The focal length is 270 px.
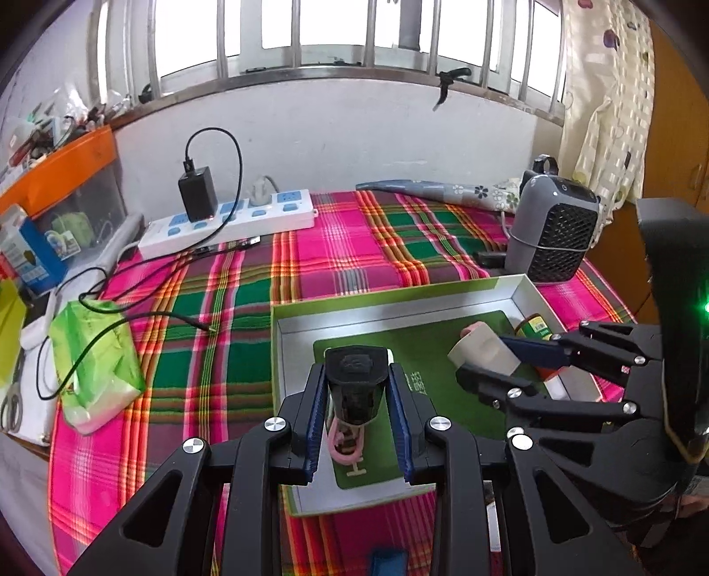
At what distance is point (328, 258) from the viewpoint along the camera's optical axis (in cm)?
29.7

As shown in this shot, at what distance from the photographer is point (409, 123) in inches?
18.47

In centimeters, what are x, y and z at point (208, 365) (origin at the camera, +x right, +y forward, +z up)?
(-11.9, 19.8, -5.3)

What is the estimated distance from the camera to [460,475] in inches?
2.15

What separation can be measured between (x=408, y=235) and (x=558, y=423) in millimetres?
287

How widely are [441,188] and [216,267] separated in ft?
1.127

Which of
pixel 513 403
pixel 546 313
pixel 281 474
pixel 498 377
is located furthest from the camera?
pixel 546 313

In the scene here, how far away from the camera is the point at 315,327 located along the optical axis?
0.221 m

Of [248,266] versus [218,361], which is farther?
[248,266]

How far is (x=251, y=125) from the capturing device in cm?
40.5

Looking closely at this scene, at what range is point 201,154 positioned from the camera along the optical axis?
0.411m

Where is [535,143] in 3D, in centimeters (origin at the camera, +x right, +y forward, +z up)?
(50.3, 53.3, 43.6)

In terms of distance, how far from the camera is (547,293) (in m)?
0.269

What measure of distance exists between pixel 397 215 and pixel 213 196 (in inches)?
10.29

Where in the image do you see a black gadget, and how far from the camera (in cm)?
[355,381], 10.8 cm

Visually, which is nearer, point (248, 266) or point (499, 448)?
point (499, 448)

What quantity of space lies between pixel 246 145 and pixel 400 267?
0.394 m

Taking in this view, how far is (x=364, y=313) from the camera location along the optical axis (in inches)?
8.75
